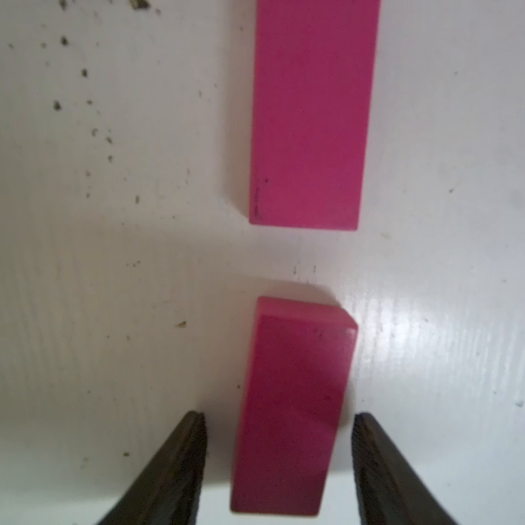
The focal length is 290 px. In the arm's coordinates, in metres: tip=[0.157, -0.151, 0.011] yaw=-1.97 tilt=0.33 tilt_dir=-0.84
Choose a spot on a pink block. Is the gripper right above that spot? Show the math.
Pink block: at (315, 37)
Going straight down, the gripper lands at: (281, 426)
Error right in the image ≈ 0.007 m
Error up in the image ≈ 0.102 m
Image right, in the arm's axes = (cos(yaw), sin(yaw)) = (cos(-1.97), sin(-1.97)) = (-0.389, -0.921)
Image up, in the arm's axes = (-sin(yaw), cos(yaw)) = (0.921, -0.389)
Move = error right * image right + error up * image up = 0.007 * (-0.389, -0.921) + 0.102 * (0.921, -0.389) = (0.091, -0.046) m
New position = tip + move = (0.157, -0.151) + (0.091, -0.046) = (0.248, -0.197) m
Distance to move = sqrt(0.091^2 + (-0.046)^2) = 0.102 m
Lined up (within 0.02 m)? 0.102 >= 0.02, so no
